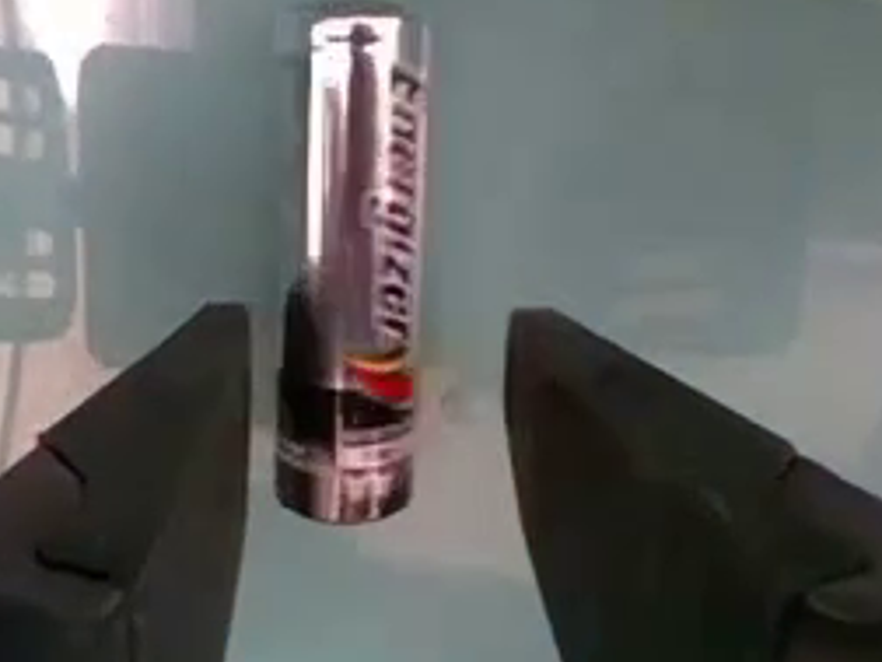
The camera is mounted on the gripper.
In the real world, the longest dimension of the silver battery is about 5.1 centimeters.
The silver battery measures 1.2 centimeters across.
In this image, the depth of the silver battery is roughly 11.0 centimeters.
